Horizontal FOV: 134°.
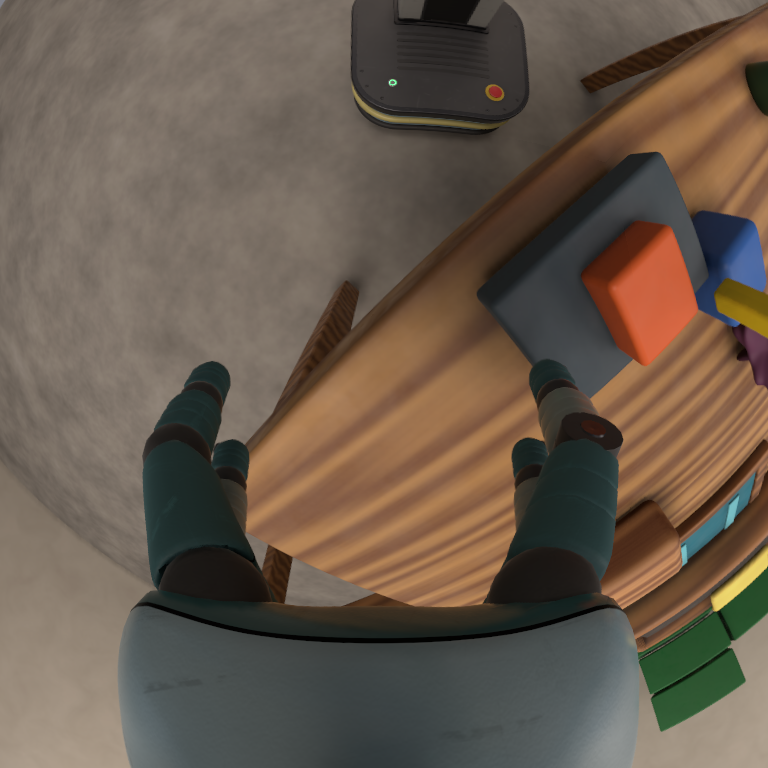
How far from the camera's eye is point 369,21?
1.406 ft

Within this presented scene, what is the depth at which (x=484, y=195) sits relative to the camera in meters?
0.867

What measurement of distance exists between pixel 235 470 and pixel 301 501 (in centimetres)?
16.2

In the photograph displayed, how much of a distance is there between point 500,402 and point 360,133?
948 millimetres

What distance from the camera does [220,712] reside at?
1.7cm

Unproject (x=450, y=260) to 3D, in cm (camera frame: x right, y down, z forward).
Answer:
(3.7, -7.0, 17.3)

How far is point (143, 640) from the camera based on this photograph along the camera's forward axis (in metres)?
0.022

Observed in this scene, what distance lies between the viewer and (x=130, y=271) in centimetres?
92.4

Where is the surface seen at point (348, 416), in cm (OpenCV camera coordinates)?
(-2.4, 2.2, 22.1)

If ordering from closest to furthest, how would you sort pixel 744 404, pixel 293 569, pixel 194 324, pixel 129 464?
pixel 744 404, pixel 194 324, pixel 129 464, pixel 293 569

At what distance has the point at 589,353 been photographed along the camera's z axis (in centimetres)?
15.2

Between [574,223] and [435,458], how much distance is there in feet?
0.603

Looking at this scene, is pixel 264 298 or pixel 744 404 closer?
pixel 744 404

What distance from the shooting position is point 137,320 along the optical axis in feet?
3.341

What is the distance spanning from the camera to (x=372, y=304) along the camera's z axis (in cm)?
103.7

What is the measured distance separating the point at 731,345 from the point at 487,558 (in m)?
0.356

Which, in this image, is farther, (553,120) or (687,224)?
(553,120)

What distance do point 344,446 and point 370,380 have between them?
2.26 inches

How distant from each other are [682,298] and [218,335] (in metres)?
1.220

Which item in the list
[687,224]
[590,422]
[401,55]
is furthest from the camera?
[401,55]

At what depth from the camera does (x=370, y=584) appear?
33.9 cm

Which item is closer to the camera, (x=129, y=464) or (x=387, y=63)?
(x=387, y=63)

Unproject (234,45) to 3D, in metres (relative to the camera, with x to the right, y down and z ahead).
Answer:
(-0.485, -1.098, 0.567)
